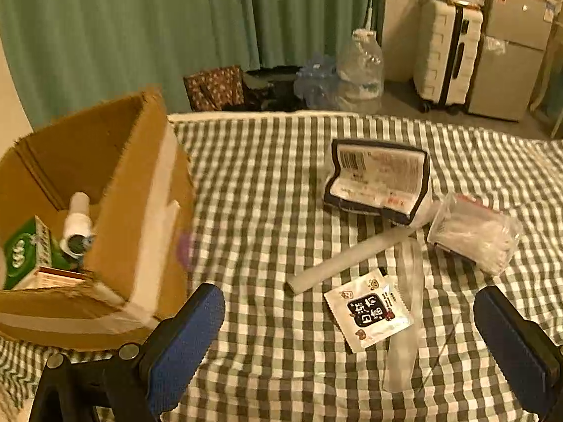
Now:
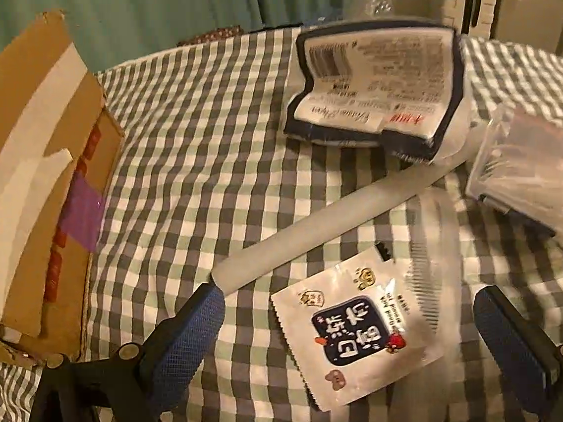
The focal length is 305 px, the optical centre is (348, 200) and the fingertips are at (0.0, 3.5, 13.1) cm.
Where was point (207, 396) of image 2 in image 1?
[285, 352]
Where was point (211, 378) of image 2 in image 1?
[289, 341]
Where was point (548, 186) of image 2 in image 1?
[474, 238]
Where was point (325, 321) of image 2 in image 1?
[354, 305]
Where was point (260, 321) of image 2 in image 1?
[317, 308]
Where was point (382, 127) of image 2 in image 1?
[382, 205]
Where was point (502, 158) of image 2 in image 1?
[449, 221]
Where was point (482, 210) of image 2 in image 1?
[436, 250]
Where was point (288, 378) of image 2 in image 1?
[335, 336]
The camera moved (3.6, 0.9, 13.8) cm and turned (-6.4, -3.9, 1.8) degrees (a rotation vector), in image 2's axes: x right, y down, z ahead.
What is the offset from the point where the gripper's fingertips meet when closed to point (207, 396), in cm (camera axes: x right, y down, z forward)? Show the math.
Match in image 1: (285, 352)
Lens distortion: too large to triangulate
Depth by eye ≈ 11.6 cm
Right of the camera ≈ -7.0 cm
Down from the camera ≈ 9.7 cm
Offset = (right, down, depth) − fingertips = (-7.0, 9.7, 11.6) − (0.0, 3.5, 13.1) = (-7.0, 6.2, -1.5) cm
Between the fingers? no
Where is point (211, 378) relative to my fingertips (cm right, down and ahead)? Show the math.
Match in image 1: (289, 341)
Lens distortion: too large to triangulate
Depth by eye ≈ 12.0 cm
Right of the camera ≈ -6.7 cm
Down from the camera ≈ 8.8 cm
Offset = (right, down, depth) − fingertips = (-6.7, 8.8, 12.0) − (0.0, 3.5, 13.1) = (-6.7, 5.3, -1.1) cm
Between the fingers? no
